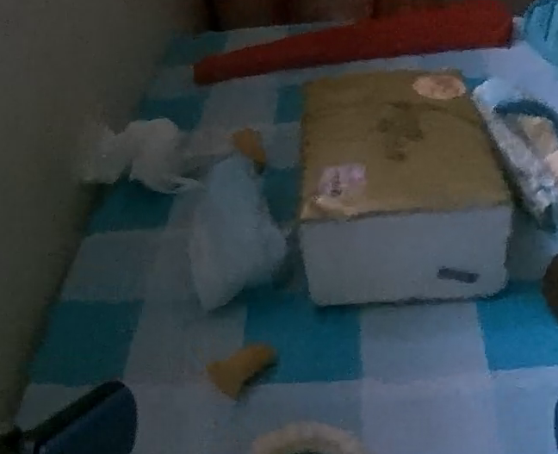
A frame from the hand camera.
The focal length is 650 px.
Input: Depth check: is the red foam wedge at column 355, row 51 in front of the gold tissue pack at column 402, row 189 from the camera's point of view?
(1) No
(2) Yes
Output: 1
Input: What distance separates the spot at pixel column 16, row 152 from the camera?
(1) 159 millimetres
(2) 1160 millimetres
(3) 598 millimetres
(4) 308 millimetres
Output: 4
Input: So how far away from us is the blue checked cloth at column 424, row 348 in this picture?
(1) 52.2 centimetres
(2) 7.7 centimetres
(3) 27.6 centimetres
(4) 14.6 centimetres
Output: 3
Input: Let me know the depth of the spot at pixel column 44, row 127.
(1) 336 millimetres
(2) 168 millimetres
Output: 1
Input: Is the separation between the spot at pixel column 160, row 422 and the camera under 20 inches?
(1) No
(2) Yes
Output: 2
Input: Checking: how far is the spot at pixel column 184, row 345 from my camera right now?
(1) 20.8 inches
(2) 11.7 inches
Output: 2
